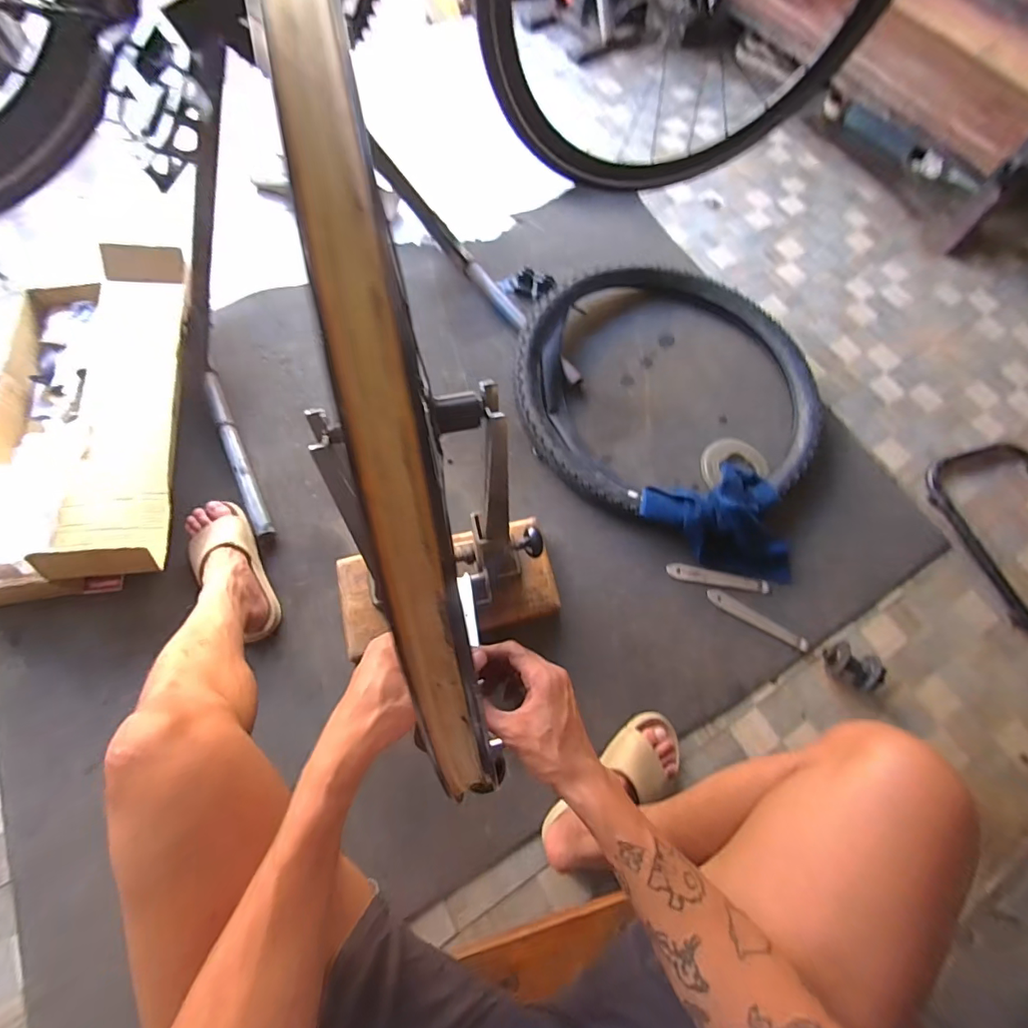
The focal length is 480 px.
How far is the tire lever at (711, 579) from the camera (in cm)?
96.0
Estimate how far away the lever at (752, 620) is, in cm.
93.1
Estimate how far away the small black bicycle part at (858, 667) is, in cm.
88.0
